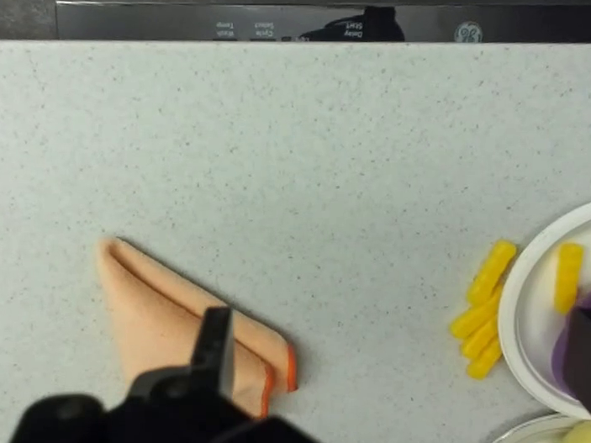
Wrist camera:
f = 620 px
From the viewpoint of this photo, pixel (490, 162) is 0.438 meters away.
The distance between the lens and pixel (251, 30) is 0.478 meters.
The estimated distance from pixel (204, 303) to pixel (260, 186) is 0.097 meters.
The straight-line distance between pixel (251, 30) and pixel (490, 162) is 0.203 meters.
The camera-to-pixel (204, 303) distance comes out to 0.458 meters.
